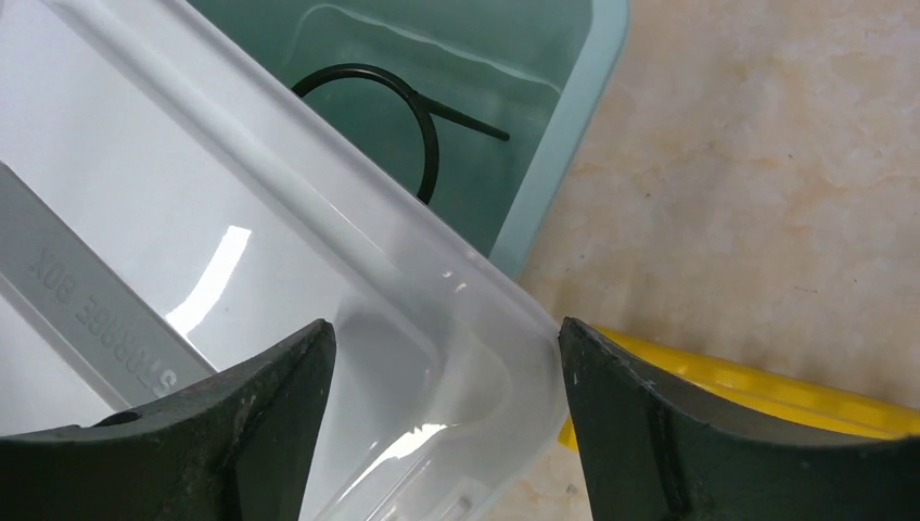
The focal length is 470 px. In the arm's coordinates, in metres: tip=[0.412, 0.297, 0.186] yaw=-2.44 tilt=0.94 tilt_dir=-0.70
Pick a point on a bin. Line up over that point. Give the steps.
Bin: pixel (512, 59)
Spot straight below the gripper: (447, 328)
Offset right in the picture ≈ 0.011 m
Offset up in the picture ≈ 0.135 m
Picture right, in the arm's axes = (cos(yaw), sin(yaw)) = (cos(-2.44), sin(-2.44)) = (-0.764, -0.645)
Picture up, in the arm's axes = (-sin(yaw), cos(yaw)) = (0.645, -0.764)
Move = offset right * picture right + offset up * picture up = 0.011 * (-0.764, -0.645) + 0.135 * (0.645, -0.764) = (0.079, -0.110) m
Target = tip + move = (0.412, 0.297) + (0.079, -0.110) = (0.491, 0.187) m
Length of the move = sqrt(0.079^2 + (-0.110)^2) = 0.135 m
Lined up to begin with (within 0.02 m)? 0.135 >= 0.02, so no
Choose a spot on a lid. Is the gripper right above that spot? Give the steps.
Lid: pixel (200, 214)
Spot straight below the gripper: (447, 328)
Offset right in the picture ≈ -0.088 m
Offset up in the picture ≈ 0.038 m
Picture right, in the arm's axes = (cos(yaw), sin(yaw)) = (cos(-2.44), sin(-2.44)) = (-0.764, -0.645)
Picture up, in the arm's axes = (-sin(yaw), cos(yaw)) = (0.645, -0.764)
Move = offset right * picture right + offset up * picture up = -0.088 * (-0.764, -0.645) + 0.038 * (0.645, -0.764) = (0.092, 0.028) m
Target = tip + move = (0.412, 0.297) + (0.092, 0.028) = (0.504, 0.325) m
Length of the move = sqrt(0.092^2 + 0.028^2) = 0.096 m
Lined up (within 0.02 m)? 0.096 >= 0.02, so no
